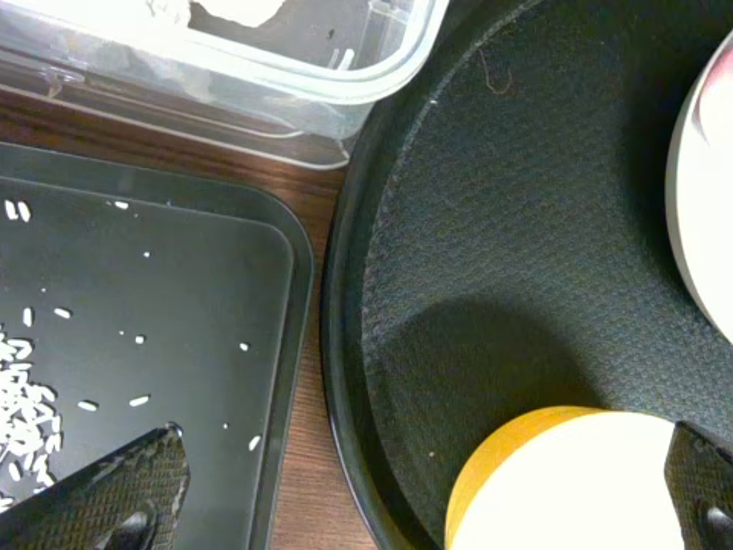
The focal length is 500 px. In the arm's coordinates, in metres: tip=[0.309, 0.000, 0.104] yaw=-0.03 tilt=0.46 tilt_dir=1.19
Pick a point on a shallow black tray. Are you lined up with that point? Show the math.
Shallow black tray: at (209, 297)
Where the gripper would land: (382, 349)
Error right in the picture ~ -0.068 m
Error up in the picture ~ 0.022 m
Picture right, in the arm's axes = (cos(yaw), sin(yaw)) = (cos(-0.03), sin(-0.03)) = (1.000, -0.030)
Picture up, in the arm's axes = (-sin(yaw), cos(yaw)) = (0.030, 1.000)
Move = error right * picture right + error up * picture up = -0.068 * (1.000, -0.030) + 0.022 * (0.030, 1.000) = (-0.067, 0.024) m
Goal = tip + move = (0.309, 0.000) + (-0.067, 0.024) = (0.242, 0.024) m
Length of the move = sqrt((-0.067)**2 + 0.024**2) = 0.071 m
Lined up (within 0.02 m)? 0.071 >= 0.02, so no
